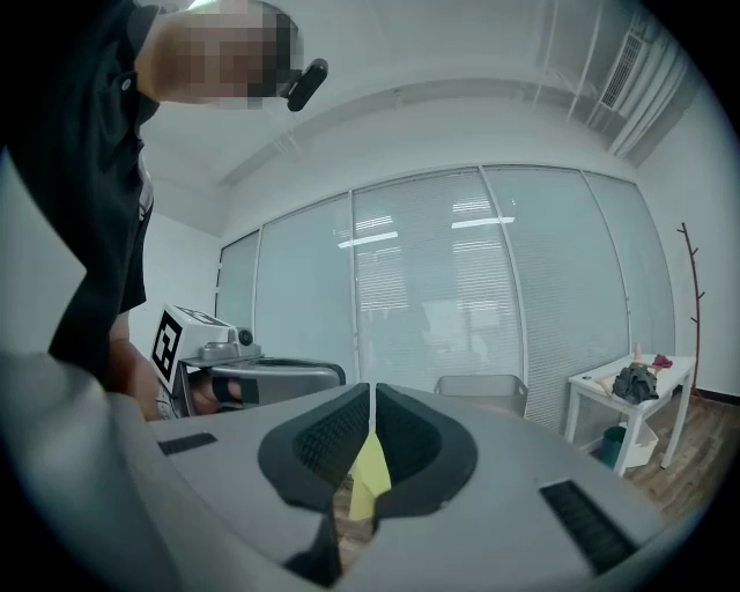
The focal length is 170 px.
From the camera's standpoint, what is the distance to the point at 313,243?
1.438 metres

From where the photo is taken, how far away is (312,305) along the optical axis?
135.5cm

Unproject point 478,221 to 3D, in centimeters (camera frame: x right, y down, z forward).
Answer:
(73.9, -53.0, 105.5)

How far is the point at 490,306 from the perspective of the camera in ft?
3.195

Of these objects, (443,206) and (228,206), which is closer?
(443,206)

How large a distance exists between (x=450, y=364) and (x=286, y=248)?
1.672 meters

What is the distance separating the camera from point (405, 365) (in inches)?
42.98

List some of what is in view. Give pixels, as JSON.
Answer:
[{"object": "basket", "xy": [482, 393]}]

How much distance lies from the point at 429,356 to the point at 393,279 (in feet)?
1.850

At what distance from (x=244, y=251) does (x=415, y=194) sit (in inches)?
76.80

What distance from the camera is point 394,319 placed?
115.2 cm

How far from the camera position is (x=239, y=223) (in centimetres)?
186.2

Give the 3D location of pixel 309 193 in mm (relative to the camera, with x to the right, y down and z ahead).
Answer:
(-616, -1025, 1527)

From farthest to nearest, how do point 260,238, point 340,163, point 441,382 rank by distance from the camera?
1. point 260,238
2. point 340,163
3. point 441,382

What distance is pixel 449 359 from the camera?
1014 mm

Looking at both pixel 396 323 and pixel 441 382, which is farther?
pixel 396 323

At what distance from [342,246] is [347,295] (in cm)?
39.5

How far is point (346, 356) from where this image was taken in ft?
3.979
